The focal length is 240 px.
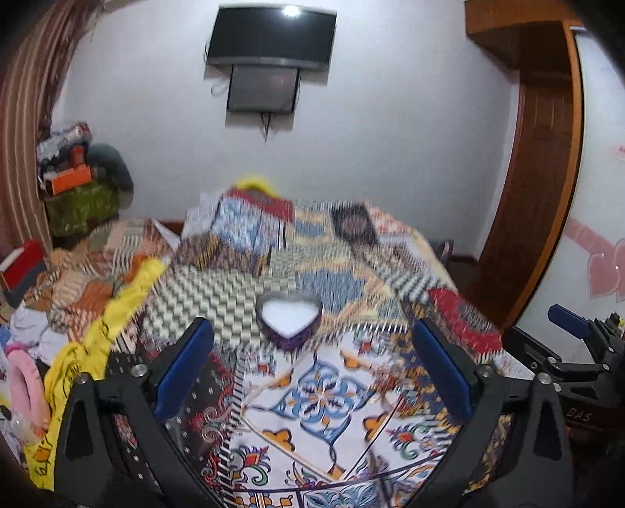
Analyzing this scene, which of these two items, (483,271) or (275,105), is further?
(483,271)

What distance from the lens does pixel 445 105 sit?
1326 millimetres

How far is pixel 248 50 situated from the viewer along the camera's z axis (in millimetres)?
981

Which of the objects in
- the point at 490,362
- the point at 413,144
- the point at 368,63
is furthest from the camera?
the point at 413,144

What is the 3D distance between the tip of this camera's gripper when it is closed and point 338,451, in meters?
0.143

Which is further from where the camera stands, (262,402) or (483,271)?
(483,271)

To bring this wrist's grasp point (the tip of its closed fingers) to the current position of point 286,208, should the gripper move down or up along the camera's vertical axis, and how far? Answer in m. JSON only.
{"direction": "up", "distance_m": 0.198}

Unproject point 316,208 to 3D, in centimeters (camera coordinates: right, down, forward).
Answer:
(1.2, -17.1, 93.8)

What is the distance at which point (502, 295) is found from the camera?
153.1 centimetres

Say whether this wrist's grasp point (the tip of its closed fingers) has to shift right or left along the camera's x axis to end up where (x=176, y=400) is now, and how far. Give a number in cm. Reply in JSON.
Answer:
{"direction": "left", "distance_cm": 5.0}

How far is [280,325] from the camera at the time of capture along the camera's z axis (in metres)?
0.327

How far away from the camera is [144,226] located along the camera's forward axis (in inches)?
33.71

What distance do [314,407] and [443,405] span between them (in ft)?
0.456

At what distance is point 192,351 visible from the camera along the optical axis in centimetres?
8.6

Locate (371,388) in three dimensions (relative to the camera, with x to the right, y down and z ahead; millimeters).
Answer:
(64, 151, 230)

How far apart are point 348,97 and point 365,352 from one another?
1.479m

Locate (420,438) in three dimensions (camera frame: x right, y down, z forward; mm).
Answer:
(100, 175, 157)

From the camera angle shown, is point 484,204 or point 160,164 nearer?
point 160,164

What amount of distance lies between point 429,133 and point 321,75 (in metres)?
0.856

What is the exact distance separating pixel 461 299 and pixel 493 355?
6.86 inches

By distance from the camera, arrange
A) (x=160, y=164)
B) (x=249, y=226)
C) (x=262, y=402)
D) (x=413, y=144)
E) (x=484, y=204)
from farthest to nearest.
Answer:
(x=484, y=204) → (x=413, y=144) → (x=160, y=164) → (x=249, y=226) → (x=262, y=402)

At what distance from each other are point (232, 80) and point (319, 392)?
1486 mm

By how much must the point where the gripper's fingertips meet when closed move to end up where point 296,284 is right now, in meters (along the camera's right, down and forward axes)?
(-0.030, 0.025, 0.304)

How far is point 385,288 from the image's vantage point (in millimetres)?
417

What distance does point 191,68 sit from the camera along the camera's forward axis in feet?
3.340

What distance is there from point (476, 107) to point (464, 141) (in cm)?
34.4

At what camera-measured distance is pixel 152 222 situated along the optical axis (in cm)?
86.5
